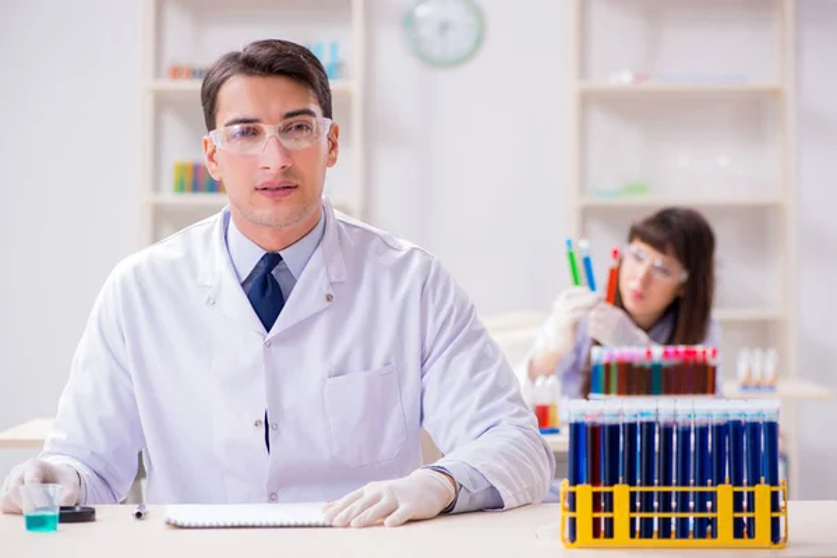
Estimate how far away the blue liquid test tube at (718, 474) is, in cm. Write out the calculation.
Edge pixels: (718, 410), (714, 537)
Real span ~ 14.6 cm
Span in pixels = sqrt((718 - 714)**2 + (537 - 410)**2) = 127 px
Focal length ~ 1760 px
Depth = focal length * real span / span in pixels = 1760 * 14.6 / 127 = 202.3 cm
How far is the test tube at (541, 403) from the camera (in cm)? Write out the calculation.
Edge pixels: (540, 377), (544, 429)
Real span ~ 10.2 cm
Span in pixels = sqrt((544 - 540)**2 + (429 - 377)**2) = 52 px
Depth = focal length * real span / span in pixels = 1760 * 10.2 / 52 = 345.2 cm
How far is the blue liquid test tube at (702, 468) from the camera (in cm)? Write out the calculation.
Edge pixels: (703, 414), (703, 537)
Real span ~ 14.2 cm
Span in pixels = 537 - 414 = 123 px
Depth = focal length * real span / span in pixels = 1760 * 14.2 / 123 = 203.2 cm
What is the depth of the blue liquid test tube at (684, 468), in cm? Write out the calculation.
Edge pixels: (684, 400), (681, 538)
Real span ~ 15.9 cm
Span in pixels = sqrt((684 - 681)**2 + (538 - 400)**2) = 138 px
Depth = focal length * real span / span in pixels = 1760 * 15.9 / 138 = 202.8 cm
